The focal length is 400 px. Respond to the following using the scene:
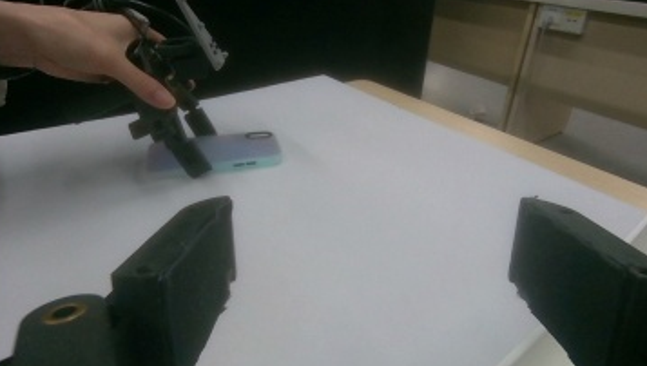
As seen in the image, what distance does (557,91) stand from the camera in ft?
5.192

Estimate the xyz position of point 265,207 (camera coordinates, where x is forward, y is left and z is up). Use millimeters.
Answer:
(373, 54, -23)

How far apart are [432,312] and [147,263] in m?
0.238

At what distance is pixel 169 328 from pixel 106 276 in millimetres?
274

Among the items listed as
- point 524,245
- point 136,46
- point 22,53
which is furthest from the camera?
point 136,46

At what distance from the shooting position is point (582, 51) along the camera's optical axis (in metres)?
1.457

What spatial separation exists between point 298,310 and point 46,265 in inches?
7.96

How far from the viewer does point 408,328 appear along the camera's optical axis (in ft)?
0.835

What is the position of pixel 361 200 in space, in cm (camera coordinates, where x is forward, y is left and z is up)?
(38.3, -3.7, -1.7)

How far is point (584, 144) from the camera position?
1.999 metres

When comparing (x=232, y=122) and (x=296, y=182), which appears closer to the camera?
(x=296, y=182)

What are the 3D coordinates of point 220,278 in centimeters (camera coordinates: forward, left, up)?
(8.5, 2.2, -2.1)

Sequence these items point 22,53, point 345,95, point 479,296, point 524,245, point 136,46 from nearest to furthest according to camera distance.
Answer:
point 524,245, point 479,296, point 22,53, point 136,46, point 345,95

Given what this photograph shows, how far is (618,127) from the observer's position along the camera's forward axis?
2165mm

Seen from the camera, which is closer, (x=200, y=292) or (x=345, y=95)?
(x=200, y=292)

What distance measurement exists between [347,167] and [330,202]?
70mm

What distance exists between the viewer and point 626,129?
7.056ft

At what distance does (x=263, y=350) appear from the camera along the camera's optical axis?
9.53 inches

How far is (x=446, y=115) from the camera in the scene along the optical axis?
61.1 centimetres

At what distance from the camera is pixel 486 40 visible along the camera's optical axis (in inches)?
68.94

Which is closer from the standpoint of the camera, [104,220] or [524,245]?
[524,245]

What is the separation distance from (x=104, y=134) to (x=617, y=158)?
220.7 cm

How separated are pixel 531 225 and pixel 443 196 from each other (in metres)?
0.307
